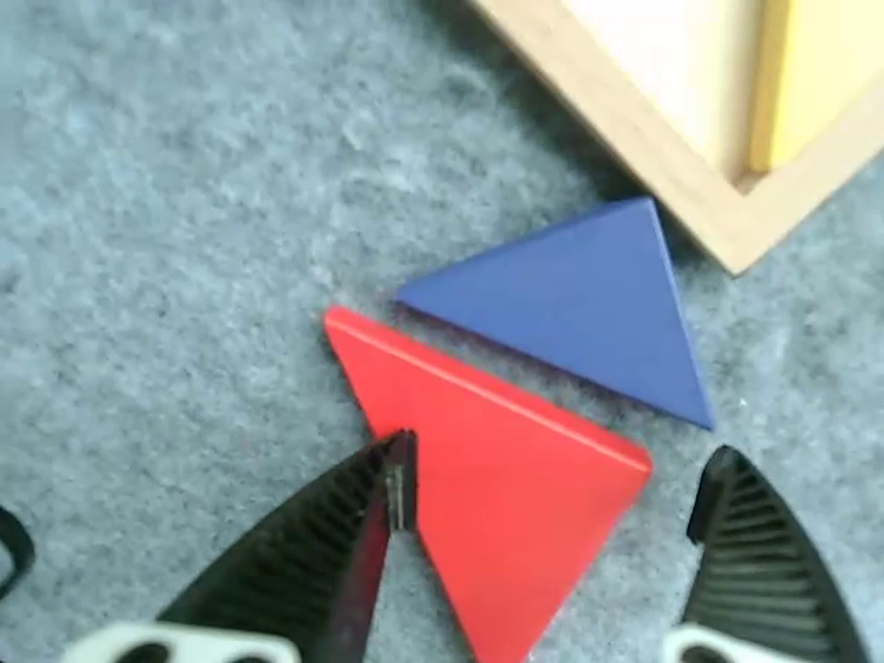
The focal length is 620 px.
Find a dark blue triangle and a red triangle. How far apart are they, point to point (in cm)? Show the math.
Dark blue triangle: at (580, 305), depth ≈ 10.9 cm
Red triangle: at (497, 499), depth ≈ 12.2 cm
Difference across the image ≈ 4.0 cm
Depth difference = 12.2 - 10.9 = 1.3 cm
Straight-line distance = sqrt(difference across the image^2 + depth difference^2) = sqrt(4.0^2 + 1.3^2) = 4.2 cm
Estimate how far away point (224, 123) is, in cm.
11.0
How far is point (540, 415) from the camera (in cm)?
11.6
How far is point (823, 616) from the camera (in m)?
0.08
